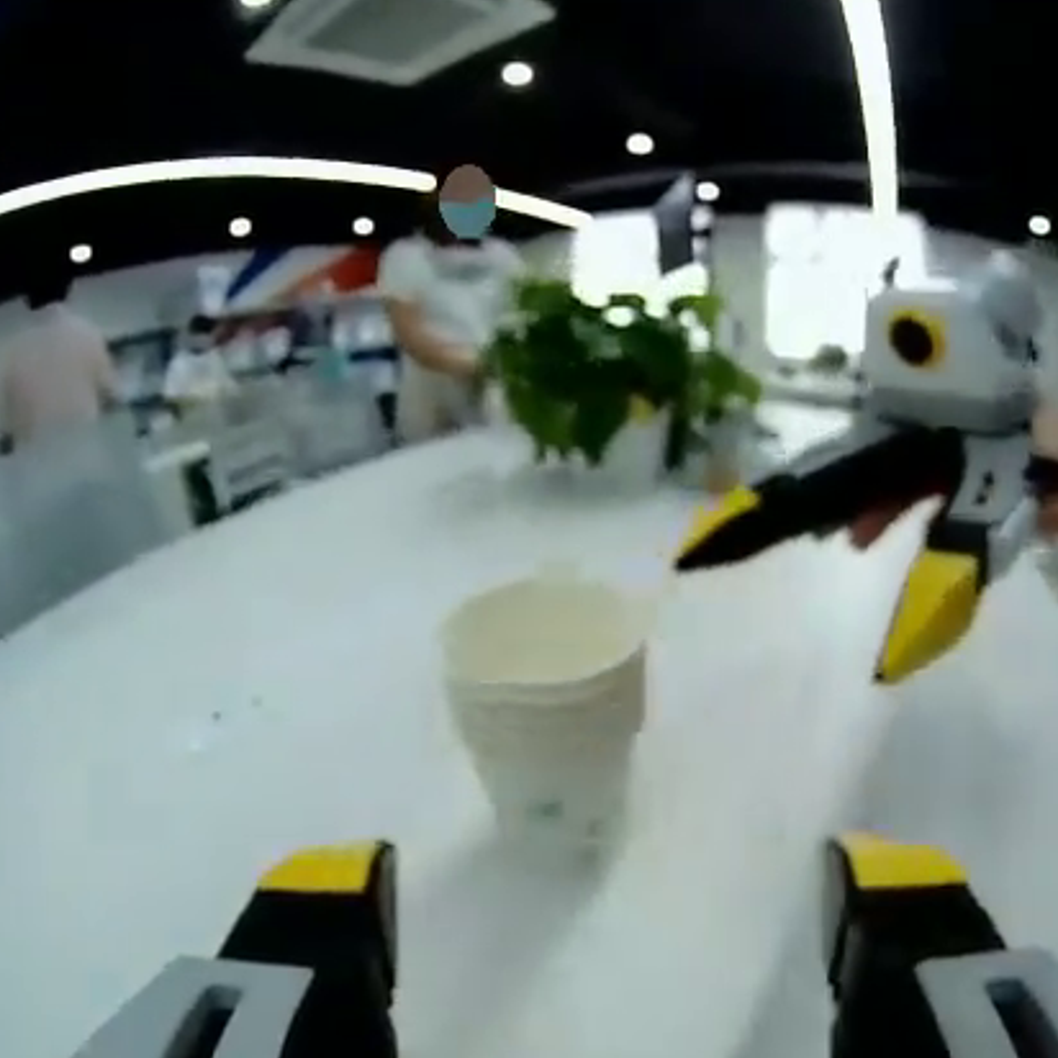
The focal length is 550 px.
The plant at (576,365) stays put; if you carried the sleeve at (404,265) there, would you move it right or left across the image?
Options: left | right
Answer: right
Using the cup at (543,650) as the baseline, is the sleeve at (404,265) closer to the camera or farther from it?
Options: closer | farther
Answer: farther
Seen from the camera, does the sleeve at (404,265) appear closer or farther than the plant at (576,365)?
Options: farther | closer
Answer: farther
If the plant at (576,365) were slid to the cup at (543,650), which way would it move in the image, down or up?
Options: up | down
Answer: down
